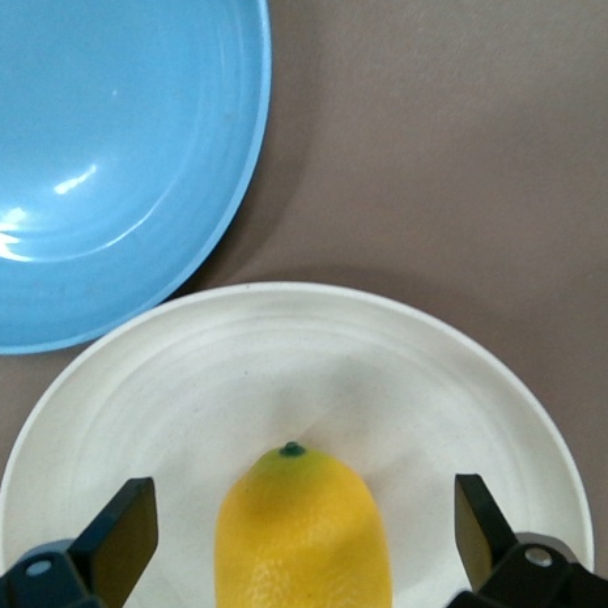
### which direction should the robot hand go, and how much, to face the blue plate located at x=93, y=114 straight on
(in cm)
Shift it 7.6 centimeters to the left and 12.3 centimeters up.

### Quick one: gripper-relative move to the lemon, all three components (cm)?
The move is 0.1 centimeters to the left, 1.5 centimeters down and 1.0 centimeters back.

